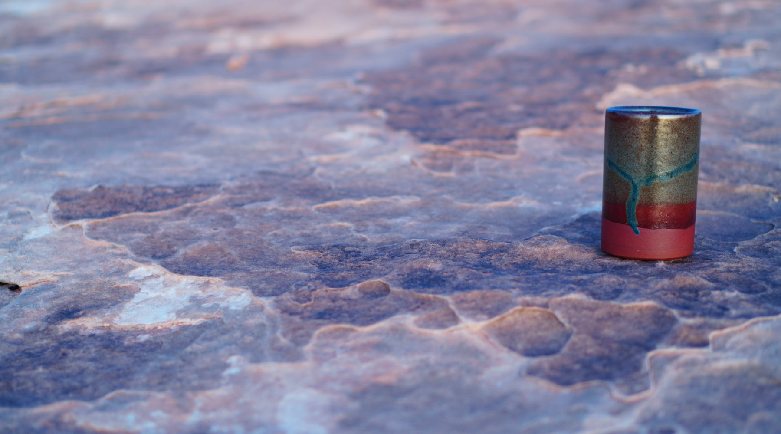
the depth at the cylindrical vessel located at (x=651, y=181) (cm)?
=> I'd say 73.7 cm.
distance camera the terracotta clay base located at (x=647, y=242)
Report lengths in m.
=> It's roughly 0.745 m from the lens.
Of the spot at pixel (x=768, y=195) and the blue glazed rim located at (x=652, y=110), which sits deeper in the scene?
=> It would be the spot at pixel (x=768, y=195).
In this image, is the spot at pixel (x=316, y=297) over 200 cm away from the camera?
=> no
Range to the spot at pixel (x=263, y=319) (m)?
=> 0.696 m from the camera.
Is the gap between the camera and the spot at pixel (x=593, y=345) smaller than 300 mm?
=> no
